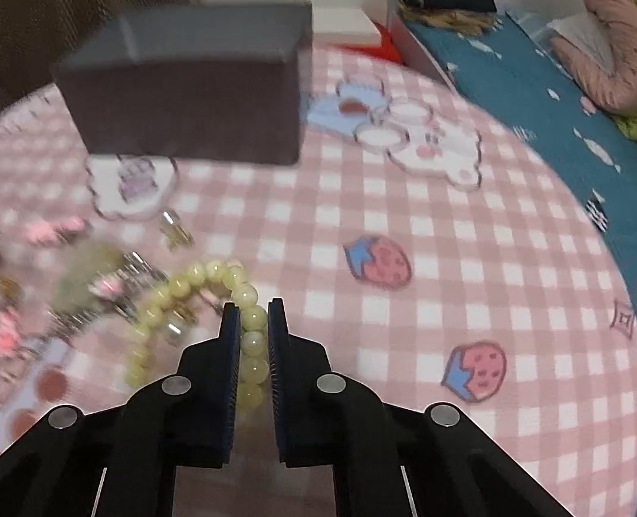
Operator: nearer the camera? pixel (64, 23) or pixel (141, 45)
Robot: That's pixel (141, 45).
Operator: So how far away from us is pixel (544, 180) in this picture? Report lengths in inches.
Robot: The depth is 8.3 inches.
Operator: What's the depth to pixel (449, 300)? Report lengths in inches.
Robot: Depth: 6.3 inches.
Operator: Is distance camera to pixel (252, 170) smaller than 18 inches? (Y/N)
Robot: Y
Operator: Looking at this photo, what's the depth of pixel (29, 261)? Report lengths in inches.
Robot: Roughly 6.1 inches.
